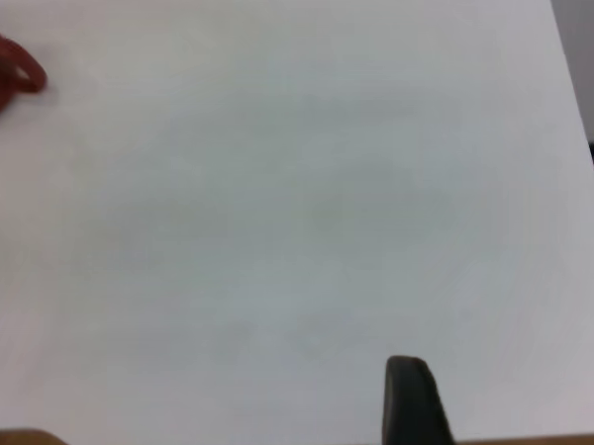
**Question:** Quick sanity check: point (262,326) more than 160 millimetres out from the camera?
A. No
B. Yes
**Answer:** B. Yes

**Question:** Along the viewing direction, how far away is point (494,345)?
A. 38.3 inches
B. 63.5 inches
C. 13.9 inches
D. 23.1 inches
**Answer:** C. 13.9 inches

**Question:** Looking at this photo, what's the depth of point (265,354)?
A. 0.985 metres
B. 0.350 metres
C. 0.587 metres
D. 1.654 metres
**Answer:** B. 0.350 metres

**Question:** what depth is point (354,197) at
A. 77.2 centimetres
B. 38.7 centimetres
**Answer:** B. 38.7 centimetres

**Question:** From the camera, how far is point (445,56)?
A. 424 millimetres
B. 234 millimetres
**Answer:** A. 424 millimetres

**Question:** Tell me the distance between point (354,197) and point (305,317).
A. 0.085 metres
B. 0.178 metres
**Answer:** A. 0.085 metres

